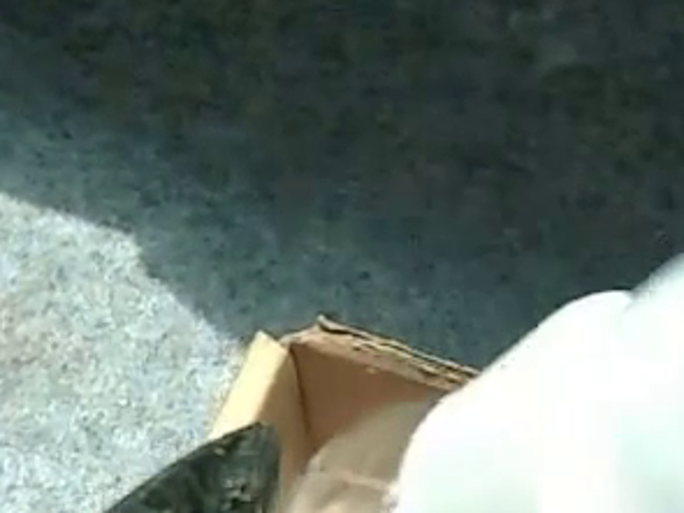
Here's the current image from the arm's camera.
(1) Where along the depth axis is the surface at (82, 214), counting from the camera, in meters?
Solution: Looks like 0.217 meters.
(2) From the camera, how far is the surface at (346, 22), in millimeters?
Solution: About 247 millimeters from the camera.
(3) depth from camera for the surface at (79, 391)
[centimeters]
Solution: Depth: 19.6 centimeters.
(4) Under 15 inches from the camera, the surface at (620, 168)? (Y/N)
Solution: Y.
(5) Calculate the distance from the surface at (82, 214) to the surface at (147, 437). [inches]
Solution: That's roughly 2.1 inches.
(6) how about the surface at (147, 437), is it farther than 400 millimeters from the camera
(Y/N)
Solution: N.
